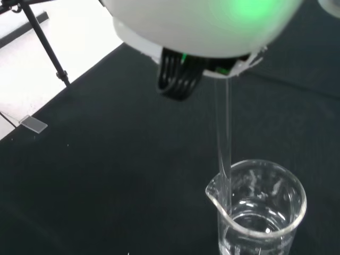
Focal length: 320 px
For this photo, is the rod @ (224,138) or the spot at (24,17) closer to the camera?
The rod @ (224,138) is nearer the lens.
Can you tell how far the spot at (181,170) is from the camera in millimeters?
390 mm from the camera.
Between the spot at (11,22) and the spot at (202,192), which is further from where the shot was taken?
The spot at (11,22) is farther.
